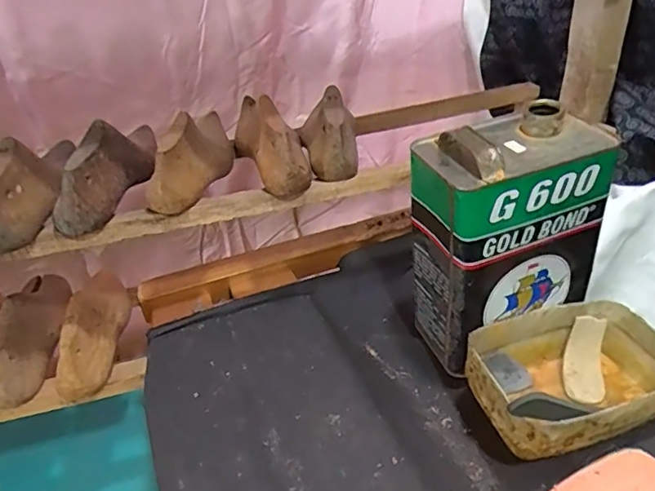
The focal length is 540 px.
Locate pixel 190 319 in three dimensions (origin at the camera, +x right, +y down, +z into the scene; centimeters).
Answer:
(-17.2, 9.3, 68.3)

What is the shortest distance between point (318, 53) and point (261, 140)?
0.54 m

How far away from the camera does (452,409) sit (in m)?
0.59

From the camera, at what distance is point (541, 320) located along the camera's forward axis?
21.94 inches

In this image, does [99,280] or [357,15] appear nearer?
[99,280]

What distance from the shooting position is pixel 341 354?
0.63m

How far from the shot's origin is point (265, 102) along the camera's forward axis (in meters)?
0.60

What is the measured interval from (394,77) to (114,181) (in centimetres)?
64.9

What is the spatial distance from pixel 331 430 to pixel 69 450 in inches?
20.90

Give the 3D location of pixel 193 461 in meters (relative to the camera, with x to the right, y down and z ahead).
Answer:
(-0.128, 0.207, 0.520)

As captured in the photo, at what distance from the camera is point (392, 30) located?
1036 mm

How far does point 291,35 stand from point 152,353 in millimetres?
662

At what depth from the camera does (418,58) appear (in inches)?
40.90

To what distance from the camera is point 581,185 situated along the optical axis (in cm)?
48.2

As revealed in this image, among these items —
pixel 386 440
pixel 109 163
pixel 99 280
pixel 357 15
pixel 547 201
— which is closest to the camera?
pixel 547 201

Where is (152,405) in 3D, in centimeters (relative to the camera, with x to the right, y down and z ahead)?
(-18.9, 17.3, 58.6)

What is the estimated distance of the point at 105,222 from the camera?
0.55 metres

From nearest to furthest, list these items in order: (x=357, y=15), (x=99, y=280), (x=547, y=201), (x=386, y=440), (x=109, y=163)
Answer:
(x=547, y=201) < (x=386, y=440) < (x=109, y=163) < (x=99, y=280) < (x=357, y=15)

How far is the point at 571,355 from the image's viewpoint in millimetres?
563

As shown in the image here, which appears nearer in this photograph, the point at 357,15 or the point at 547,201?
the point at 547,201

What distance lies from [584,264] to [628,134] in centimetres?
20.8

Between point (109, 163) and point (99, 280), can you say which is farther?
point (99, 280)

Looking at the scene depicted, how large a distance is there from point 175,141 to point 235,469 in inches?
13.02
